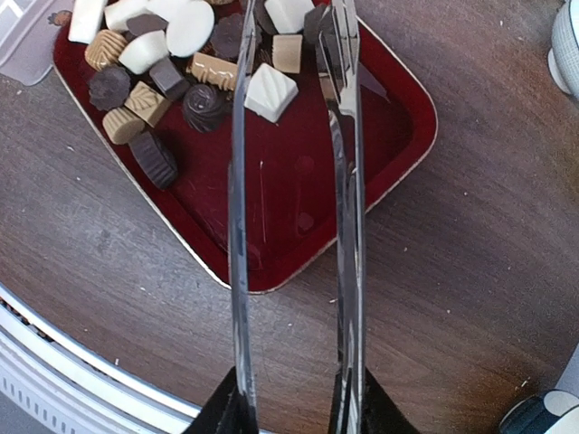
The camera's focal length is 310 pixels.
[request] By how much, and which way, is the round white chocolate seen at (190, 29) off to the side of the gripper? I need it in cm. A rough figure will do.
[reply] left by 7 centimetres
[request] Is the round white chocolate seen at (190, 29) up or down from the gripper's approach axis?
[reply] up
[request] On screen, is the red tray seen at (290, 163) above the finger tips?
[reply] yes
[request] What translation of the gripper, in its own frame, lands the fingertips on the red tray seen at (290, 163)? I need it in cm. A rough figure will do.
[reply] left by 0 centimetres, up by 4 centimetres, forward by 12 centimetres
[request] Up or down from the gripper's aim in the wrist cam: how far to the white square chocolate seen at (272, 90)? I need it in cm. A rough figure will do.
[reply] up by 9 centimetres
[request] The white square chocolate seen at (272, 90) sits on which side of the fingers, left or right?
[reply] left
